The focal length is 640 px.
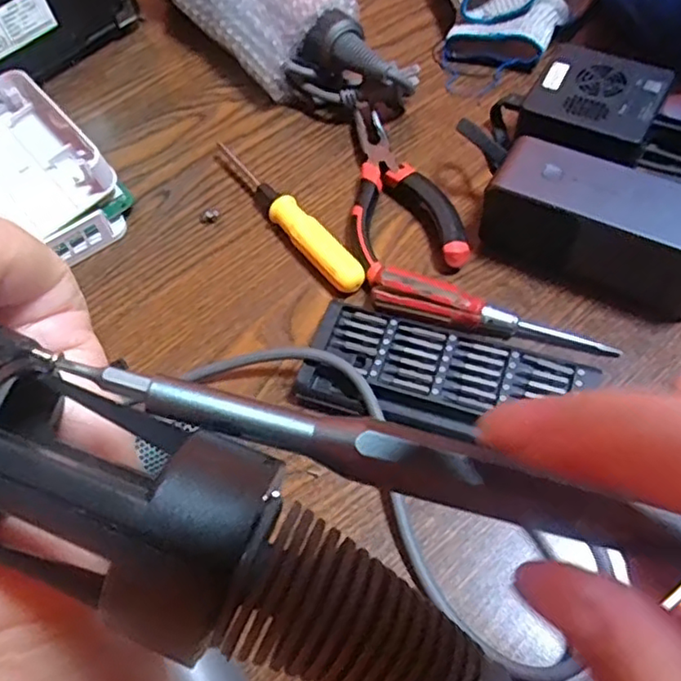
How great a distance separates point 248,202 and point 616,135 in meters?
0.24

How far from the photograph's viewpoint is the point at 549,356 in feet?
1.19

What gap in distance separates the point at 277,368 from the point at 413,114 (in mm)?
233

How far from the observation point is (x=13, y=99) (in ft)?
1.49

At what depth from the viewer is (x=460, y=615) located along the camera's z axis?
0.975 ft

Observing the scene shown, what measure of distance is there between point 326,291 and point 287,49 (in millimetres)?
188

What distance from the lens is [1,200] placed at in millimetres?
428

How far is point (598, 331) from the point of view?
1.214ft

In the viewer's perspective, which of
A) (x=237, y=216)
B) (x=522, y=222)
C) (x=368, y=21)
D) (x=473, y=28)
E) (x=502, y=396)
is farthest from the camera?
(x=368, y=21)

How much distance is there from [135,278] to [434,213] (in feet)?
0.66

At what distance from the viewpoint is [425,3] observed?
0.55 meters

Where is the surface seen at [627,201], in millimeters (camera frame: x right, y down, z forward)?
(158, -77, 351)

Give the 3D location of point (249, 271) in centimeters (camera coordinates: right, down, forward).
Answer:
(-5.9, -4.5, 41.2)

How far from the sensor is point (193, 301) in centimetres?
40.3

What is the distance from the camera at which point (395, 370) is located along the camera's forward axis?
1.160ft

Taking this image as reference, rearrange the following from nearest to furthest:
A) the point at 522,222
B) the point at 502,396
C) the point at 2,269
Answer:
the point at 2,269 < the point at 502,396 < the point at 522,222

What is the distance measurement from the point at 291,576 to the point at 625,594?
0.05m

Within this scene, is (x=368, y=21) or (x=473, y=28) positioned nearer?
(x=473, y=28)

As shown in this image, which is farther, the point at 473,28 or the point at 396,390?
the point at 473,28

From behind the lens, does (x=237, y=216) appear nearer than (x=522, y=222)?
No

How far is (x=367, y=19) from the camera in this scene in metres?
0.55

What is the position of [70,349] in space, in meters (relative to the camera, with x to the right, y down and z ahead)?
(-0.051, 0.002, 0.120)

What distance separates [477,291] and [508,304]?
0.02 meters
